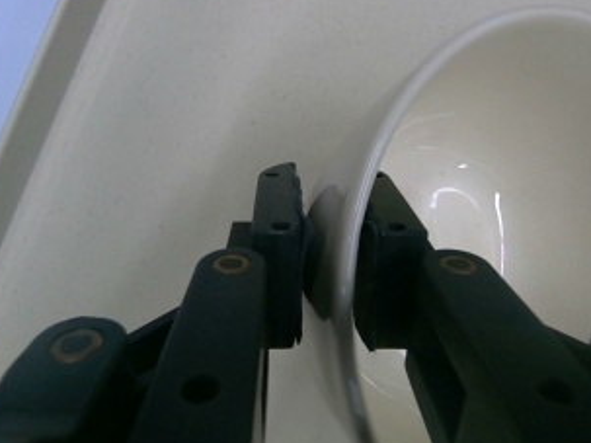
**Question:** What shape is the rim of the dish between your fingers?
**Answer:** Round and curved

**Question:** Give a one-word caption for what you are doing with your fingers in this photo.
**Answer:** Gripping

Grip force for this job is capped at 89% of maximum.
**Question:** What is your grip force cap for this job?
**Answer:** 89% of maximum

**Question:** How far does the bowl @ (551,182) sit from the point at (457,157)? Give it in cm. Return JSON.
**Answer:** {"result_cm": 3.1}

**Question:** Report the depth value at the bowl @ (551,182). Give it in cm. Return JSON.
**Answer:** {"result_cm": 13.9}

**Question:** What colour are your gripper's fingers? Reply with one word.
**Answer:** Black

